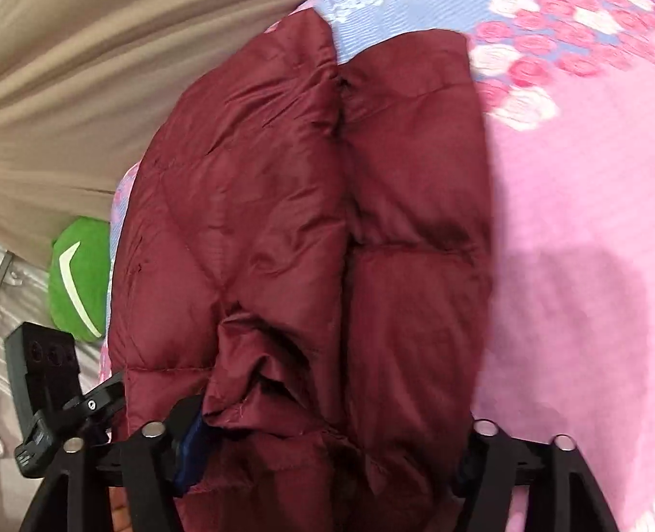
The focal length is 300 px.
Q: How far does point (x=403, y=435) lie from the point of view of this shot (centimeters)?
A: 8.4
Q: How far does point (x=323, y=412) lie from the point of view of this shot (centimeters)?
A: 9.4
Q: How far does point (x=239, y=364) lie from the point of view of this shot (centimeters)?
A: 8.8
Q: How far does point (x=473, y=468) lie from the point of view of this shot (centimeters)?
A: 6.0
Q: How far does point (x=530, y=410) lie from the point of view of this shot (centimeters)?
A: 7.6
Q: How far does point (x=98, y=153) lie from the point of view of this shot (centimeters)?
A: 47.4
